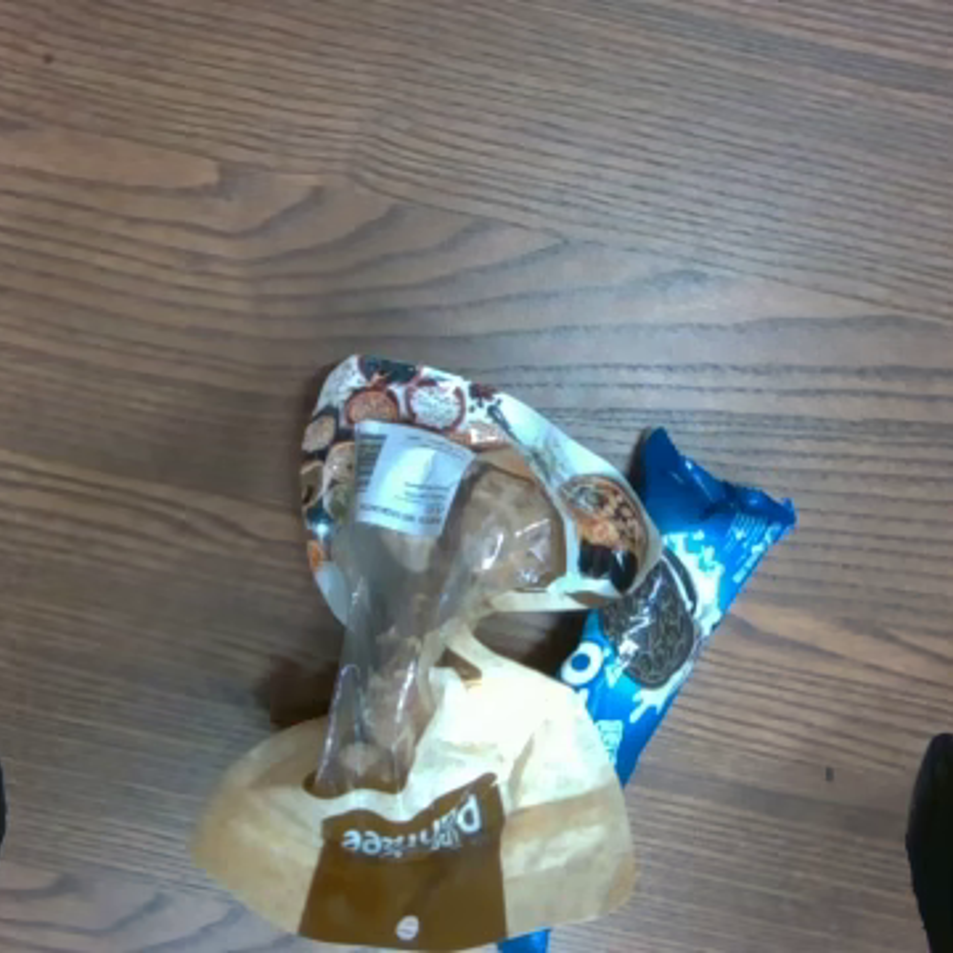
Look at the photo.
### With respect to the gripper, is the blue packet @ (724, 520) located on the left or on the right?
right

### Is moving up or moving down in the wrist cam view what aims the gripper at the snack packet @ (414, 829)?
down

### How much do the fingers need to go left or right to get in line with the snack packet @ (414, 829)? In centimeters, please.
left 0.9 centimeters

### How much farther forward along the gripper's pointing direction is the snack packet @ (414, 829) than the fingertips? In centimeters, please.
approximately 13.8 centimeters

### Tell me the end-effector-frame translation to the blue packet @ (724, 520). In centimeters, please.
right 9.8 centimeters / down 7.2 centimeters / forward 19.2 centimeters

